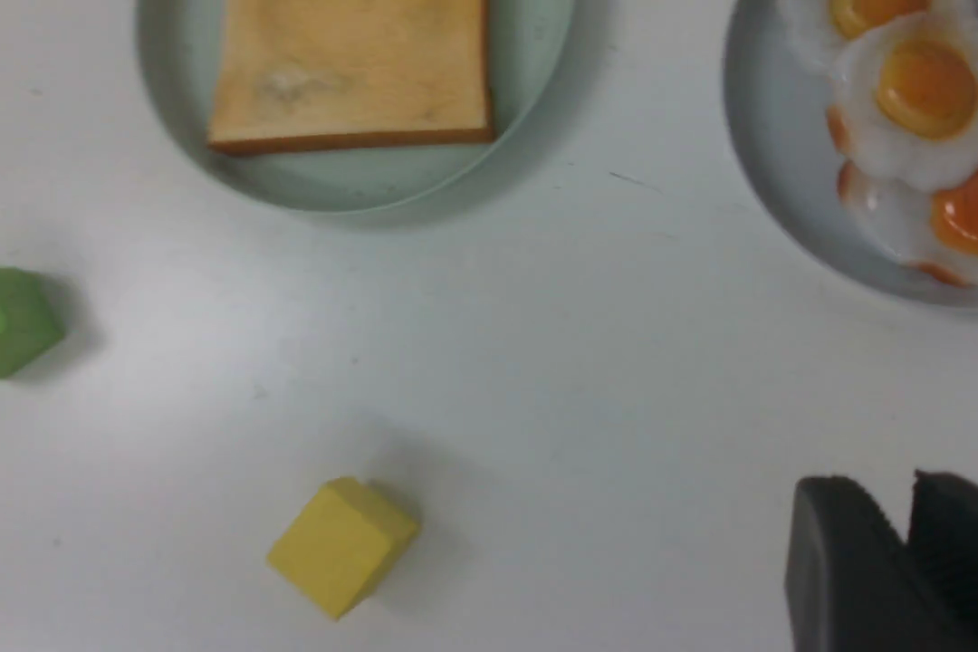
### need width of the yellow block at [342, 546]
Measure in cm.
About 4.7 cm.

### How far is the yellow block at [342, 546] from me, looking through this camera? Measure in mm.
Roughly 300 mm.

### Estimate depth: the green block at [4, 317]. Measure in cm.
Roughly 32.5 cm from the viewpoint.

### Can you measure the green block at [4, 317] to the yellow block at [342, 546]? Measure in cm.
The distance is about 16.5 cm.

